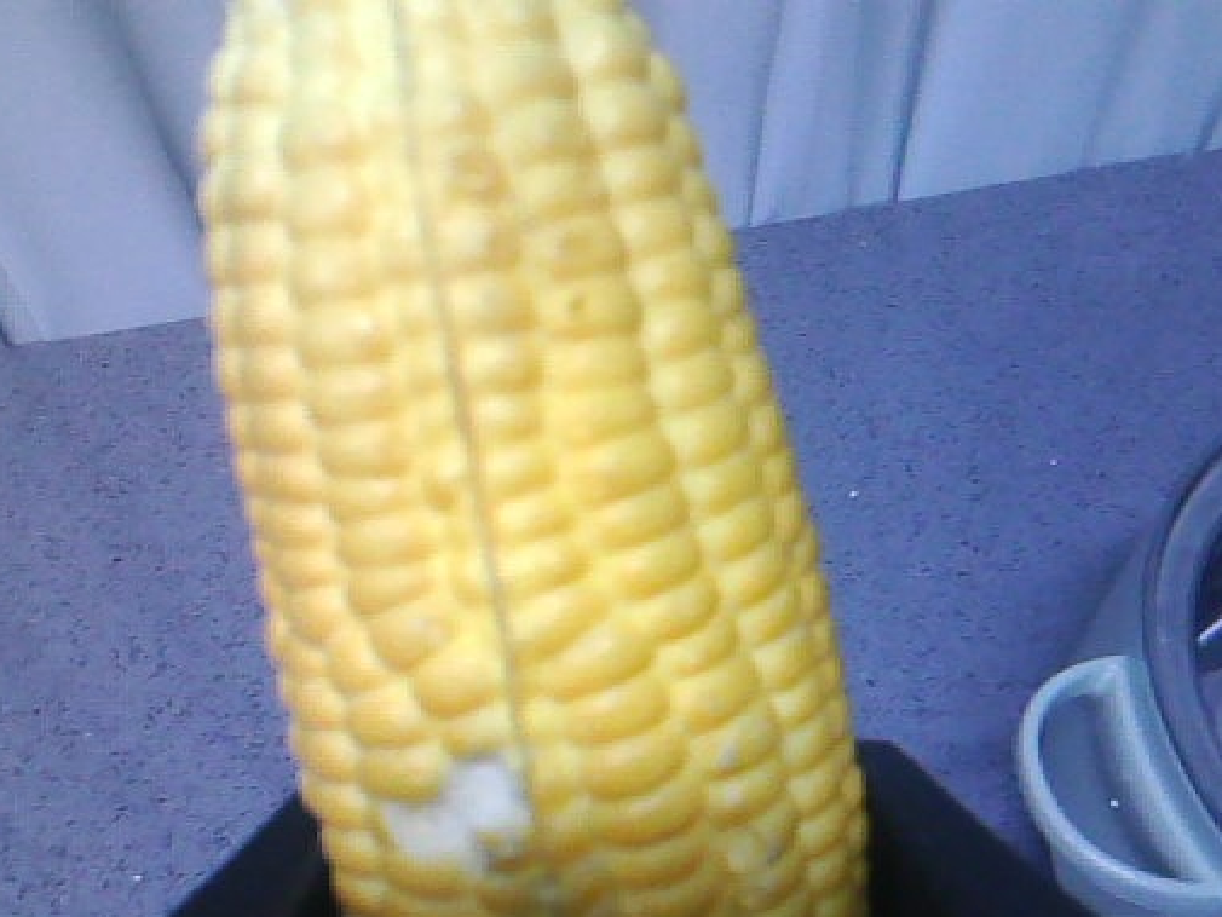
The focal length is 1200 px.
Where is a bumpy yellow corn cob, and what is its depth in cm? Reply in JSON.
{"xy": [552, 647], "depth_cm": 8.4}
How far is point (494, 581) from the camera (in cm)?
8.3
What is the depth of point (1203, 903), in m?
0.306
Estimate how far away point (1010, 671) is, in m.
0.480
